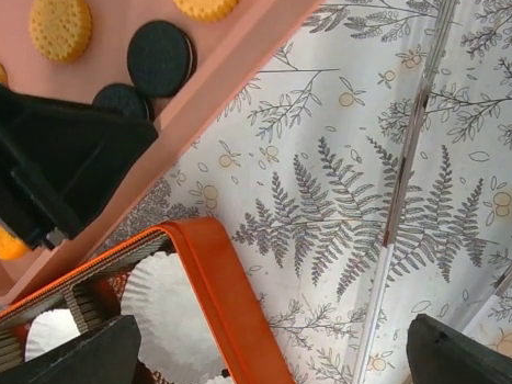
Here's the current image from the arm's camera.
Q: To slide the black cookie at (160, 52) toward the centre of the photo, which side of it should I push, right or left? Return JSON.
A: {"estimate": "left"}
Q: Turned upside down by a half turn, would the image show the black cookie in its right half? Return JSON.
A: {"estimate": "yes"}
